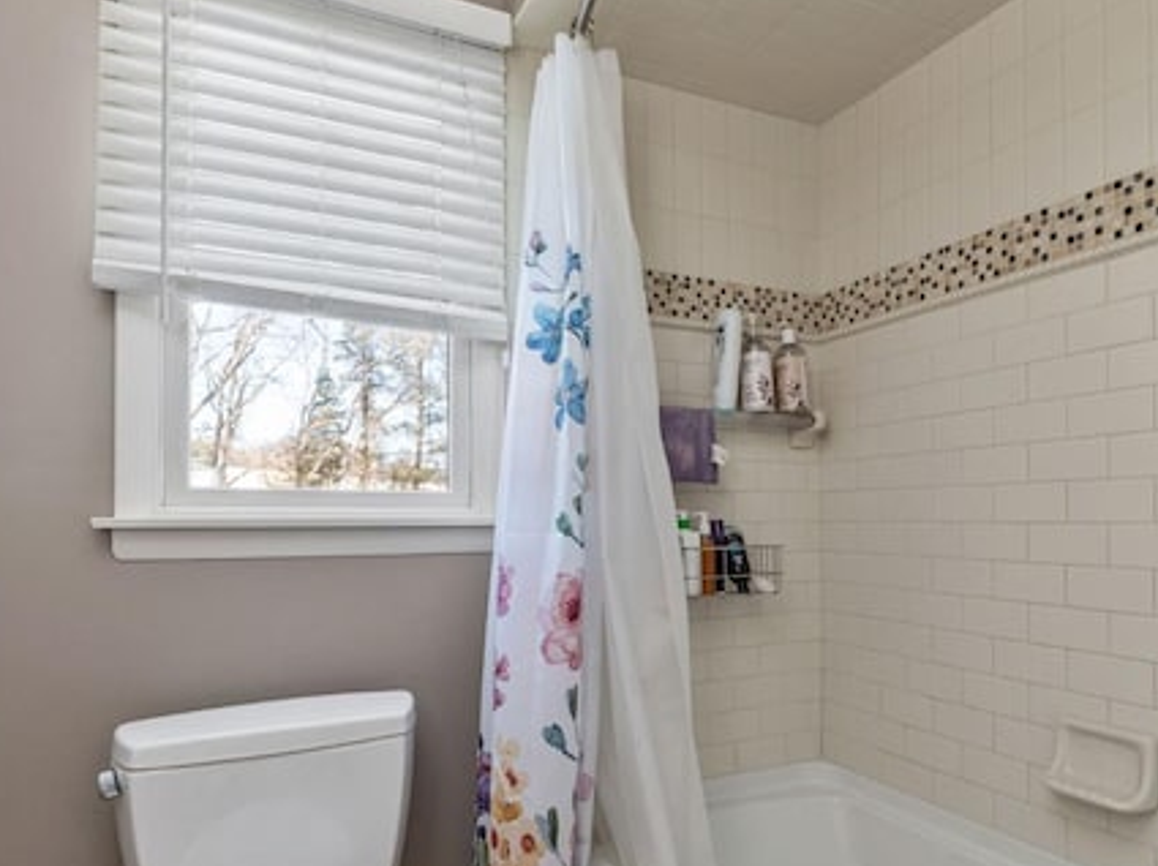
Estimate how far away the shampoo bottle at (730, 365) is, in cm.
186.2
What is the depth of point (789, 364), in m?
1.907
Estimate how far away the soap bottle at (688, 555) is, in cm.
174.0
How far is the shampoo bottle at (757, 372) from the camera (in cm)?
187.8
